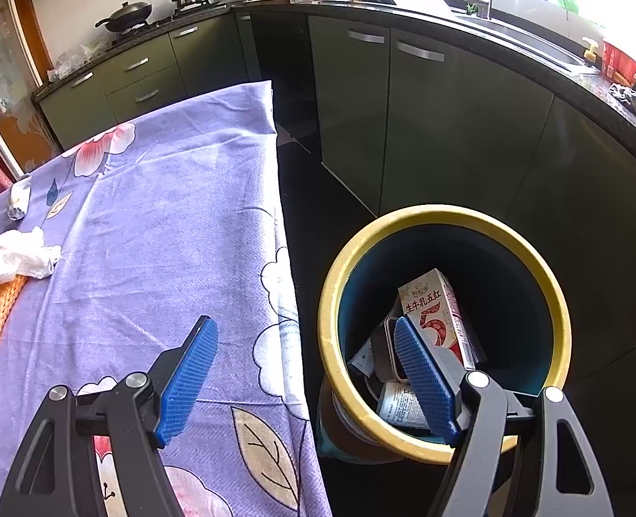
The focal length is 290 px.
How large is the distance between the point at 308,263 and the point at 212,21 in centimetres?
146.6

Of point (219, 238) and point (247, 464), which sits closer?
point (247, 464)

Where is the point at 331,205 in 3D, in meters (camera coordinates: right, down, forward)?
(0.054, -0.208, 1.149)

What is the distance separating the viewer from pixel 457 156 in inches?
22.11

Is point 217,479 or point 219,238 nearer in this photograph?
point 217,479

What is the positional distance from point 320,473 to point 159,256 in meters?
0.186

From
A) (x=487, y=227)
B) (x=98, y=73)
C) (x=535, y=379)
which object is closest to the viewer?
(x=535, y=379)

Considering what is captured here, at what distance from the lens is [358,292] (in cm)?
28.1

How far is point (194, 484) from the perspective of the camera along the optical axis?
11.2 centimetres

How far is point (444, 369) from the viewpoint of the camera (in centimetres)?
8.1

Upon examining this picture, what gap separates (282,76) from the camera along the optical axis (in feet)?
3.773

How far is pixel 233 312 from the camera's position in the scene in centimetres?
17.2

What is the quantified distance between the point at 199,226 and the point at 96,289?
0.104 m

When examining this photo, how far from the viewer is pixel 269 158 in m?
0.256

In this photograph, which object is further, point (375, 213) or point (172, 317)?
point (375, 213)

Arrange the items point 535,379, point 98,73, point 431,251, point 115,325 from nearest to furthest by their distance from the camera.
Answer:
point 115,325 < point 535,379 < point 431,251 < point 98,73

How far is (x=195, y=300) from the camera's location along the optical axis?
0.180 m

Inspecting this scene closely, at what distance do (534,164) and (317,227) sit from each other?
31.55 inches

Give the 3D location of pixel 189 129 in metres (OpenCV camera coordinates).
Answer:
(-0.157, -0.158, 0.312)

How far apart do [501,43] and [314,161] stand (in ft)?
3.494

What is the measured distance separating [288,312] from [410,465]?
75.2cm

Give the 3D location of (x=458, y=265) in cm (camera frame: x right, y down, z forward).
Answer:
(15.3, 0.9, 29.6)

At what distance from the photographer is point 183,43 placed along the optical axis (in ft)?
3.895
